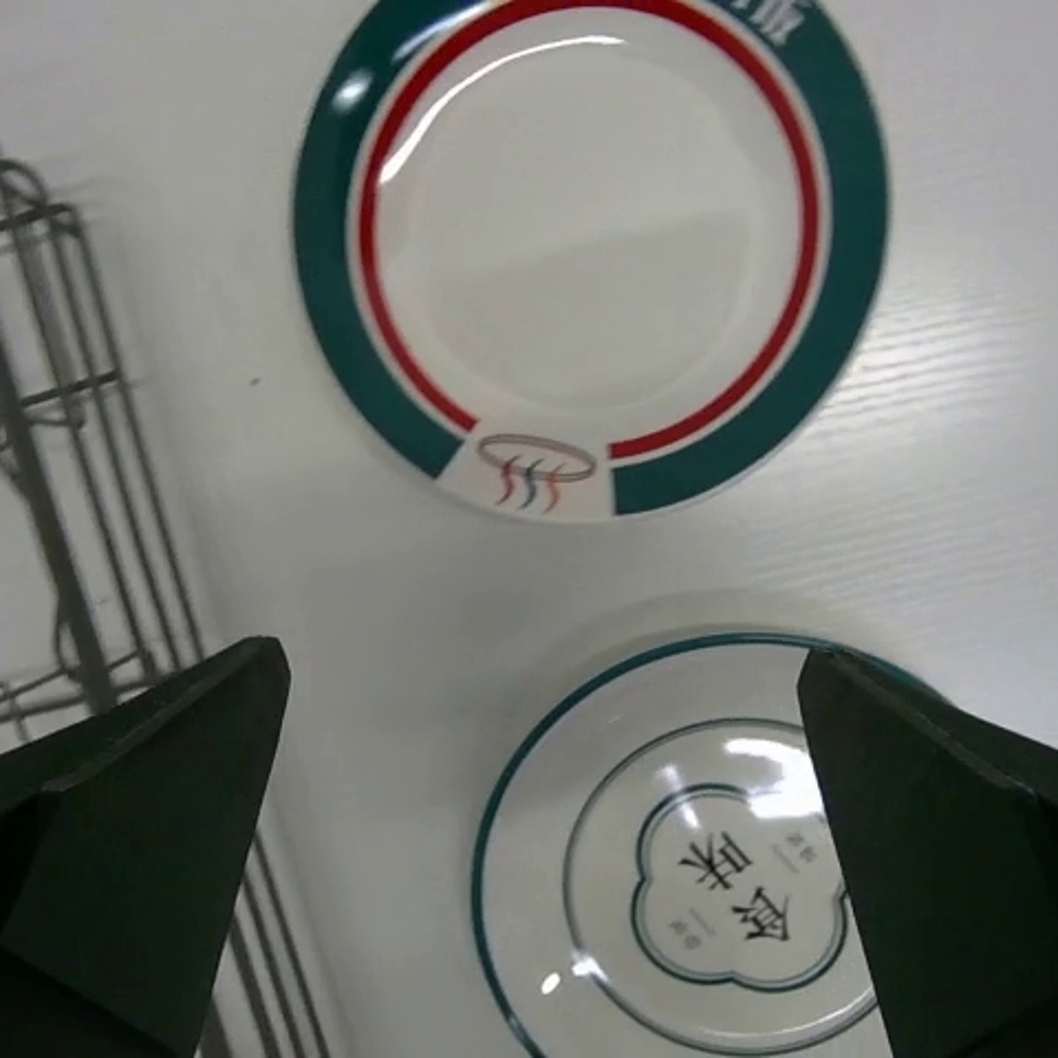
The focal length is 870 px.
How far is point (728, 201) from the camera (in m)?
0.296
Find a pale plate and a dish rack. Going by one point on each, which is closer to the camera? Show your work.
Pale plate: pixel (591, 221), depth ≈ 30.1 cm
Dish rack: pixel (9, 583), depth ≈ 33.8 cm
Depths: 30.1 < 33.8
Closer to the camera: pale plate
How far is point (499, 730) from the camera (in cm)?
32.4
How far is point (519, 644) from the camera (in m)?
0.320
